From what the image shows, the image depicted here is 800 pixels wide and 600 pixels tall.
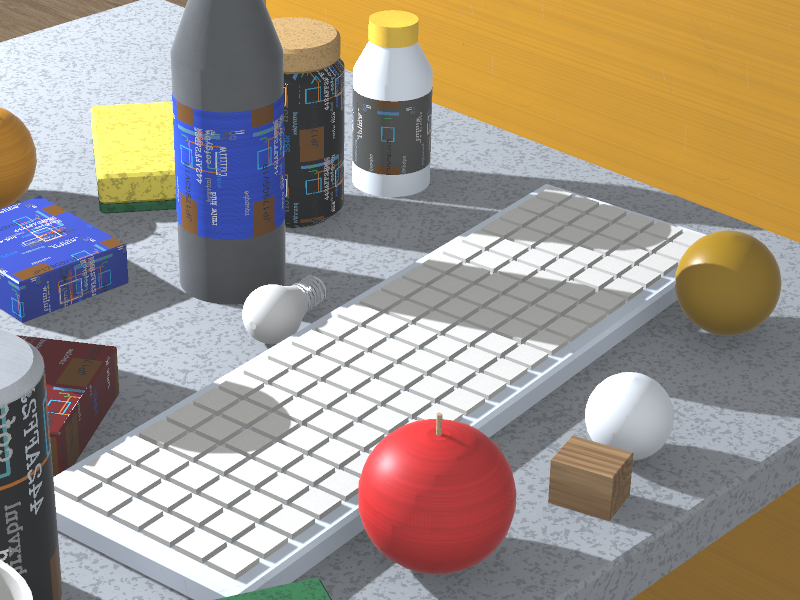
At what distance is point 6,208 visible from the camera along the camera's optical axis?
3.747ft

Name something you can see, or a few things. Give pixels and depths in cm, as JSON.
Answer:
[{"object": "ball", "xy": [728, 283], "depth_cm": 104.1}, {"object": "bottle", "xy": [392, 109], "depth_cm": 119.6}]

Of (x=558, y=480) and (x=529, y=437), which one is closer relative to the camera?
(x=558, y=480)

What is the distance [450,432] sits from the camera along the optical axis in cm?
86.3

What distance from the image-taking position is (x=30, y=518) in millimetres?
808

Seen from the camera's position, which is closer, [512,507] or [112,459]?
[512,507]

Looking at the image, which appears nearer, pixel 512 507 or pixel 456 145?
pixel 512 507

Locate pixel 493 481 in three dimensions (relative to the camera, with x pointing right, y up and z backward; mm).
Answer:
(40, -78, -853)

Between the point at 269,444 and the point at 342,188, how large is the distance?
284mm

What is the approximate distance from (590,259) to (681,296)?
0.07 metres

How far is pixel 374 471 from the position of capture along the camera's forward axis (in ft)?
2.82

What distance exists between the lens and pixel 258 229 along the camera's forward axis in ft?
3.55

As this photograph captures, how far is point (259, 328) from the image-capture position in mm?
1042

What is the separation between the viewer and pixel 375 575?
87.8 centimetres

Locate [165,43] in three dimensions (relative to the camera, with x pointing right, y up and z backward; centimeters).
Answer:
(-17.1, 18.7, -144.8)

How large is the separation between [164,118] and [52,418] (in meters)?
0.37

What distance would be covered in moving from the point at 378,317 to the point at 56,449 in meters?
0.20

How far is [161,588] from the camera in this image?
0.87m
